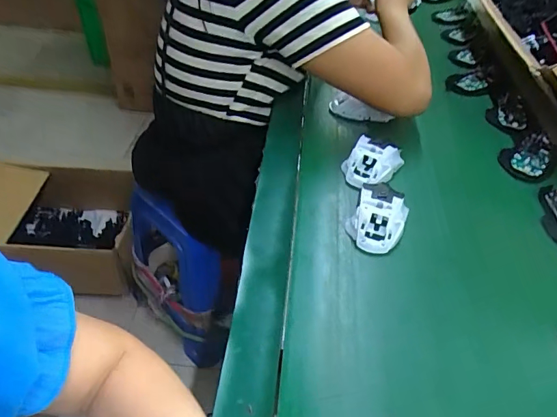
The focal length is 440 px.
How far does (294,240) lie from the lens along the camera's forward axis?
0.518m

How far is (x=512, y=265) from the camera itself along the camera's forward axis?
517 millimetres

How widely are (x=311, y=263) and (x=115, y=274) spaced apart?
2.667ft

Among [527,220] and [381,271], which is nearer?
[381,271]

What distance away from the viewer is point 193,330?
1.057m

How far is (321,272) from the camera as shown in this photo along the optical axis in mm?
480

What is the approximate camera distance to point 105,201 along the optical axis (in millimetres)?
1417

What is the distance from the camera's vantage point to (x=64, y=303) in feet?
0.910

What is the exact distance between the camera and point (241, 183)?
0.849m

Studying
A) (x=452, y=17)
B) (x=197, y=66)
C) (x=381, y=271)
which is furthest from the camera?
(x=452, y=17)

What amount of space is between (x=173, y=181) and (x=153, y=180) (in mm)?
48

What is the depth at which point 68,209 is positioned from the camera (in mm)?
1453

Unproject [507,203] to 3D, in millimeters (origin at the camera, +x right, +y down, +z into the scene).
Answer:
(304, -6, 590)

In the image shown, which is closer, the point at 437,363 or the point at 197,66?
the point at 437,363

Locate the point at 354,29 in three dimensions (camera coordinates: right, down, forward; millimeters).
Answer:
(105, -248, 622)

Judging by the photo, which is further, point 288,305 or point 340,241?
point 340,241

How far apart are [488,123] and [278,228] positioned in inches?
17.03

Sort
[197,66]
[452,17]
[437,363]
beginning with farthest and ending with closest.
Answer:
1. [452,17]
2. [197,66]
3. [437,363]

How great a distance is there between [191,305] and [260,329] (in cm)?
67.5

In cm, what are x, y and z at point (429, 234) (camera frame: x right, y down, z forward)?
(18.3, 3.2, 53.3)

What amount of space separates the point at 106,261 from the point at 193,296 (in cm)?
27.2

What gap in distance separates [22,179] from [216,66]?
105.5 cm

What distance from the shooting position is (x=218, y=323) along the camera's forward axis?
1.041 meters
